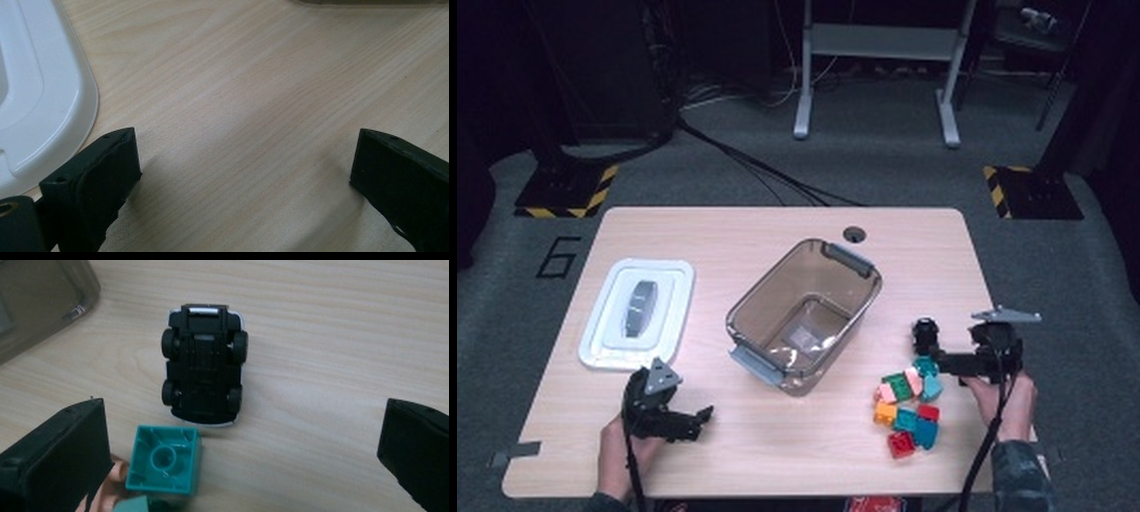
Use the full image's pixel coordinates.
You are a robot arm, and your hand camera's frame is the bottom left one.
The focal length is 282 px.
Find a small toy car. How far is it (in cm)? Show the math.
Location: (203, 364)
Opposite edges: (205, 304), (205, 423)
Size in the image = 423 − 304 = 119 px
Real size ≈ 6.4 cm
Depth = focal length × real size ÷ size in the image = 282 × 6.4 ÷ 119 = 15.2 cm
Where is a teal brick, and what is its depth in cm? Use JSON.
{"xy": [165, 460], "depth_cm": 14.6}
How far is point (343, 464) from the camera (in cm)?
15.1
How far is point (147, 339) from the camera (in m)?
0.201
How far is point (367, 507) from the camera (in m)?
0.140
